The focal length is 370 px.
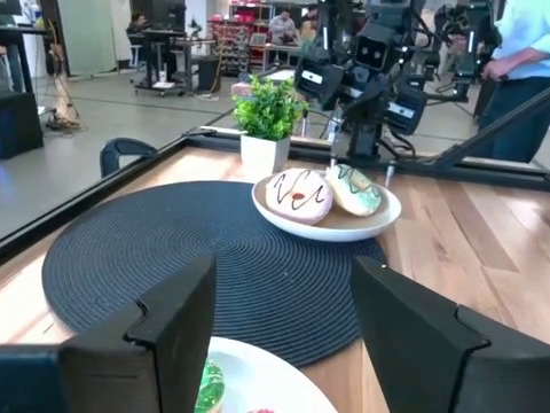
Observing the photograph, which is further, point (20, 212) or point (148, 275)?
point (20, 212)

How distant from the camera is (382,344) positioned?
3.48 inches

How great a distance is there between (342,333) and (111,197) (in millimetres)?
390

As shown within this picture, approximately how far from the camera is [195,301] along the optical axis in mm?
76

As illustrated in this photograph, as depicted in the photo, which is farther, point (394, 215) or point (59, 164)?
point (59, 164)

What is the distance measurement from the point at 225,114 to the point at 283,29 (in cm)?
120.4

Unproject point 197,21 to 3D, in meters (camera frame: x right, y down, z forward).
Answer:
(-1.011, -2.408, 4.785)

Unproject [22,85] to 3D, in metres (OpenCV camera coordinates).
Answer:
(-2.520, -1.206, 3.564)

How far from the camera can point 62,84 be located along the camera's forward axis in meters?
4.12

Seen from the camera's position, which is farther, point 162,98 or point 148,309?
point 162,98

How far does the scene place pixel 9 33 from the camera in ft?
11.07

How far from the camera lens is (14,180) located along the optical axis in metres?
2.65

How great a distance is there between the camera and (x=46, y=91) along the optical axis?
4.31 meters

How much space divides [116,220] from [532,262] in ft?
1.70

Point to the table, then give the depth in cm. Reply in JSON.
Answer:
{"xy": [462, 252], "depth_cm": 46.8}

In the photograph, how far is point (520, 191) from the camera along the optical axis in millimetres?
691

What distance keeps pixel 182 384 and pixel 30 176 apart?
3.25 m

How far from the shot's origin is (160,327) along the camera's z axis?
6.1cm
